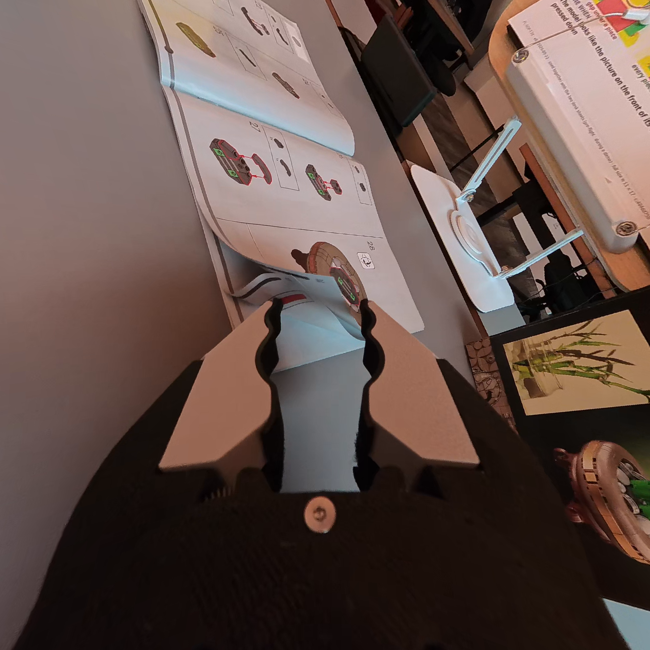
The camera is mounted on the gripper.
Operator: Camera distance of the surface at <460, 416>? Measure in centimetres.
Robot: 7.3
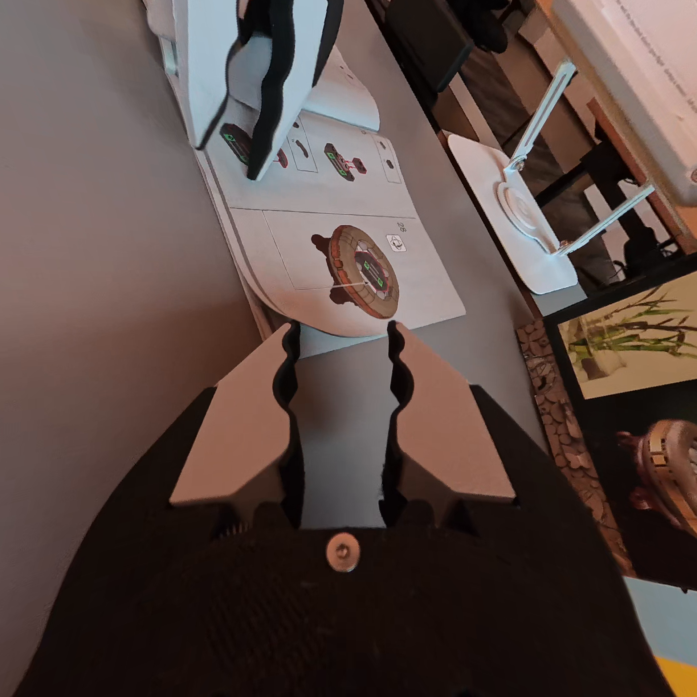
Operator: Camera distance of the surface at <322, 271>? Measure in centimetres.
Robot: 18.5
